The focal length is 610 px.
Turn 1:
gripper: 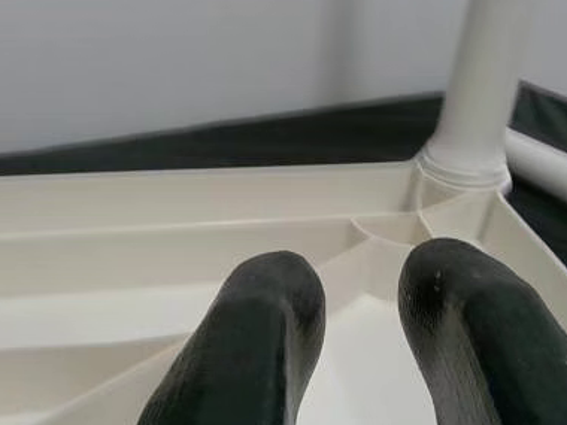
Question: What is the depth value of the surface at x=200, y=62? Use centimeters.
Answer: Approximately 43.7 cm

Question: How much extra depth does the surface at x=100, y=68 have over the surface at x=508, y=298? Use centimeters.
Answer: Approximately 34.2 cm

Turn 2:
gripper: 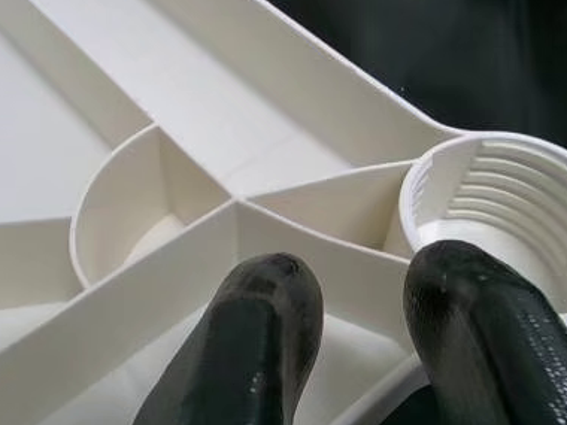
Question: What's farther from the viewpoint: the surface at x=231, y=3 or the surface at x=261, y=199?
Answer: The surface at x=231, y=3

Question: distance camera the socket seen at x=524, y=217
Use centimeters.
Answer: Approximately 16.1 cm

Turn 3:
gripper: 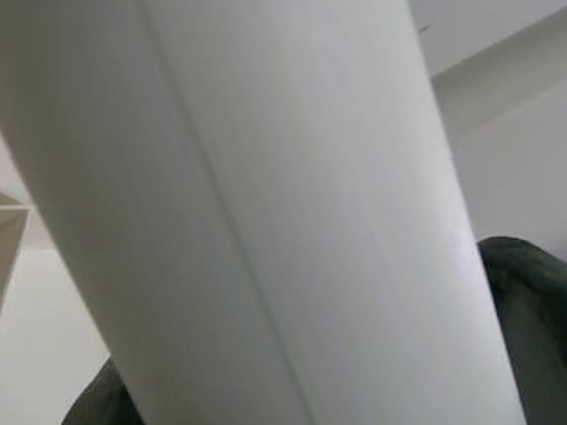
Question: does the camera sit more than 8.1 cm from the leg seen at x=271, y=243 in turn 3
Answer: No

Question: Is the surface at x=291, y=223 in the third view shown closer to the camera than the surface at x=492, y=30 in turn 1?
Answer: Yes

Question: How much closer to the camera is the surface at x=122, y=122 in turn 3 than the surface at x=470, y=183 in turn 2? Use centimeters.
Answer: 10.8 cm

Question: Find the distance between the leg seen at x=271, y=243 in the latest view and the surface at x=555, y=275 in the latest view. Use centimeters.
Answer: Approximately 3.9 cm

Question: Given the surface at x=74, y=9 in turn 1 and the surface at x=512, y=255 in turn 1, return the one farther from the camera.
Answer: The surface at x=74, y=9 in turn 1

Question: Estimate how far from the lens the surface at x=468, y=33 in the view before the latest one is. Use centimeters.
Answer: Approximately 22.6 cm

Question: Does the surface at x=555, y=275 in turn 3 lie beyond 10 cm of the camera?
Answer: No

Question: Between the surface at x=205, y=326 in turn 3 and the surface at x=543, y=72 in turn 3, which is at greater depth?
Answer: The surface at x=543, y=72 in turn 3

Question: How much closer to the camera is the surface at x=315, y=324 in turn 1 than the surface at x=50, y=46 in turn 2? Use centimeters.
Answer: 12.0 cm

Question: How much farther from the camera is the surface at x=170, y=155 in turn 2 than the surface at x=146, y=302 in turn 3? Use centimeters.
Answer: 10.7 cm

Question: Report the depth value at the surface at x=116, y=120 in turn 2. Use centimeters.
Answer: Approximately 18.9 cm

